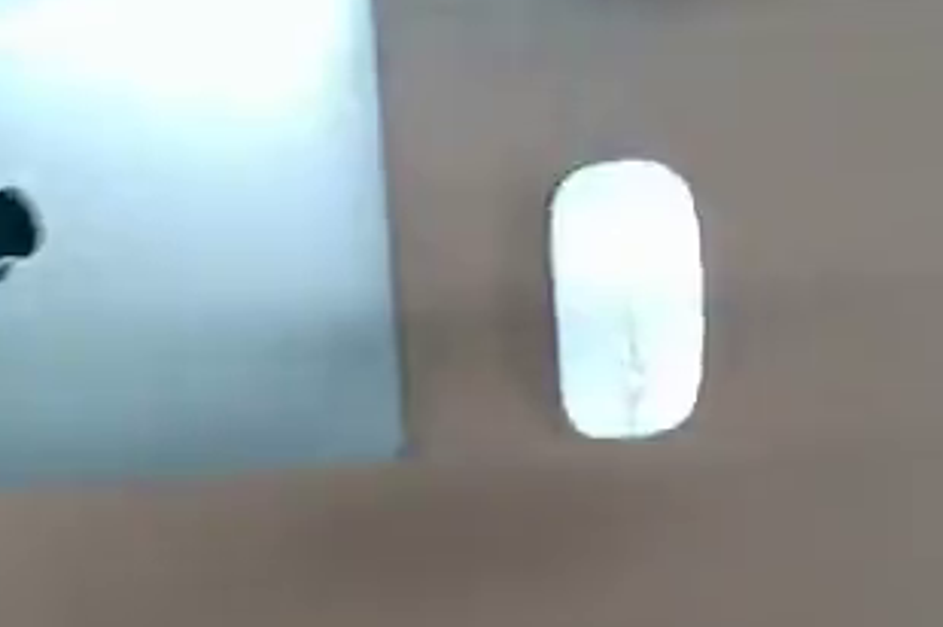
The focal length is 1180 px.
which is wider irl, the laptop or the white mouse?
Options: the laptop | the white mouse
the laptop
To bring the laptop to the white mouse, should the robot move it toward the left or the right side of the image?
Options: right | left
right
